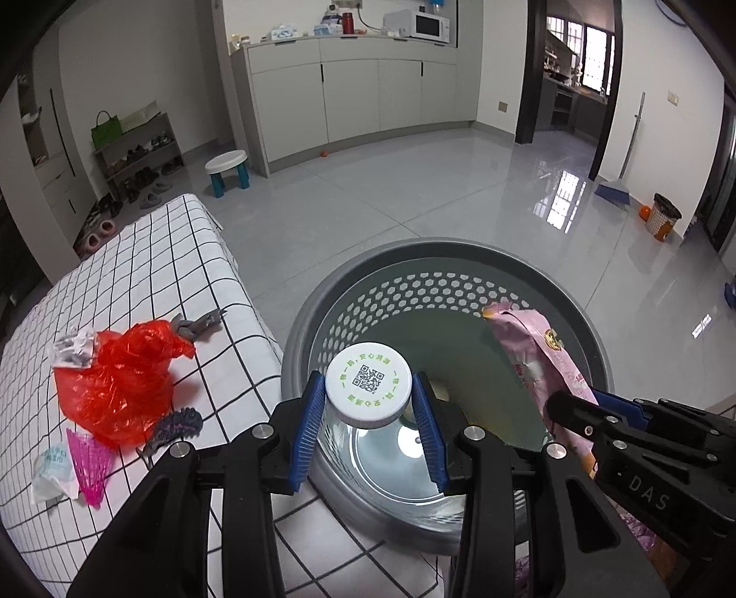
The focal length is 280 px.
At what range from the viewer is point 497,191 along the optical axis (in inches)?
51.25

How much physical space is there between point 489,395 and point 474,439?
1.053ft

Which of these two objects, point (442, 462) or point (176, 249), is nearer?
point (442, 462)

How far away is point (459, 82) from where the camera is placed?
5.714ft

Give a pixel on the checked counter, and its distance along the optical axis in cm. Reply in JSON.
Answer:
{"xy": [161, 272], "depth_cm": 29.5}

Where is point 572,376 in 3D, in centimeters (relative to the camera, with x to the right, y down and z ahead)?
(11.6, 3.9, 12.7)

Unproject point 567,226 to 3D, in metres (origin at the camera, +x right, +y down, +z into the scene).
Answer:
(1.000, -0.409, 1.115)

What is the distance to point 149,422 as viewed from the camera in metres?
0.159

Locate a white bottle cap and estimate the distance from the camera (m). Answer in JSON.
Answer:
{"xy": [368, 384], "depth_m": 0.118}

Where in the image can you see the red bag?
(120,382)

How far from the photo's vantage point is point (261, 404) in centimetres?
18.6

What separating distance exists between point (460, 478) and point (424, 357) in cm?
31.8

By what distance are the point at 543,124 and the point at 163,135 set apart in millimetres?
4244

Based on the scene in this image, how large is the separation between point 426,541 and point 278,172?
179.5cm

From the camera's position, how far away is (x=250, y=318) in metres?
0.247

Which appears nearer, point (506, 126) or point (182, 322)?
point (182, 322)

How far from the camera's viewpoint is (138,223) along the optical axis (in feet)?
1.305

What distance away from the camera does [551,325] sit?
0.238 m

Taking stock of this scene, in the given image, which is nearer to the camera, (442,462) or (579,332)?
(442,462)

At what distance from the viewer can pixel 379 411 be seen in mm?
110
